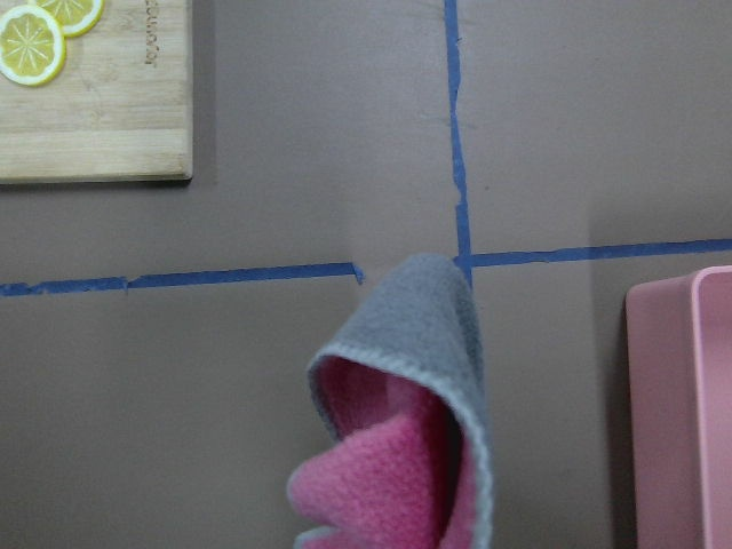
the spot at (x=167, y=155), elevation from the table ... 1.6 cm.
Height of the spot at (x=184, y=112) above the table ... 1.6 cm.
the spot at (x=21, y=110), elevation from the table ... 1.6 cm.
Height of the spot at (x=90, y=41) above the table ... 1.6 cm.
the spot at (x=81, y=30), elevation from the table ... 1.9 cm.
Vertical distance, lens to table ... 41.9 cm.
